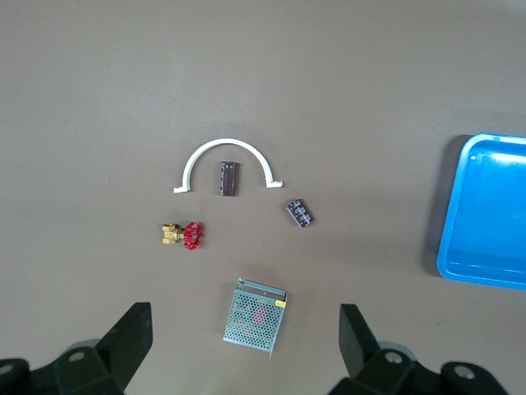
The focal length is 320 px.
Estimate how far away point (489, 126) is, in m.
0.555
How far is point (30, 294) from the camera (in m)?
0.663
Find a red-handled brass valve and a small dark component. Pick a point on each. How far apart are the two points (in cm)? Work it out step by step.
Red-handled brass valve: at (191, 234), depth ≈ 58.2 cm
Small dark component: at (297, 207), depth ≈ 57.3 cm
Difference in the image plane ≈ 19.9 cm
Depth difference = 58.2 − 57.3 = 0.9 cm
Total distance = √(difference in the image plane² + depth difference²) = √(19.9² + 0.9²) = 19.9 cm
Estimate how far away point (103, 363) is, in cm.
10.9
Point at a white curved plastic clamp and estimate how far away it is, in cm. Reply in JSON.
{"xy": [271, 184], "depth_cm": 57.1}
